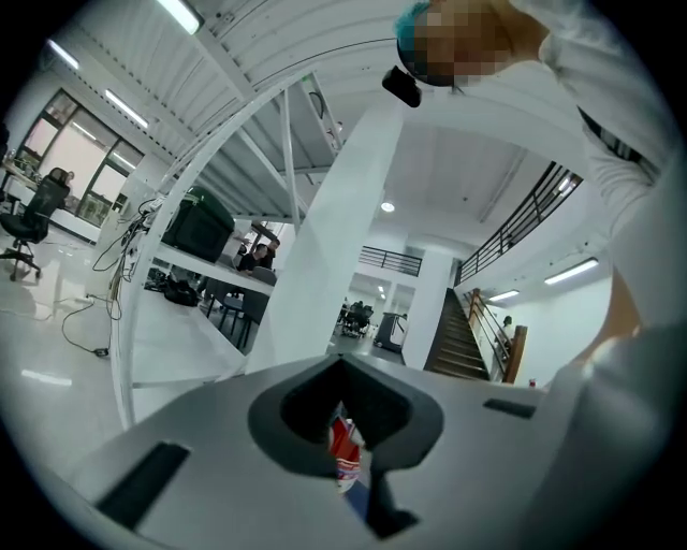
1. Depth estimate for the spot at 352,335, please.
4322 millimetres
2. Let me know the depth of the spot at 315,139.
725 millimetres
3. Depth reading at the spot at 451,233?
5325 millimetres
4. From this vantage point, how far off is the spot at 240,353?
702 millimetres
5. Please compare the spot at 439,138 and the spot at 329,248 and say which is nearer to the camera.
The spot at 329,248
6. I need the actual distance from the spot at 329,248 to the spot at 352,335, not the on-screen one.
4153 millimetres
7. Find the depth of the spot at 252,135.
765 millimetres
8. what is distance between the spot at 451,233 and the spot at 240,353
6817 millimetres
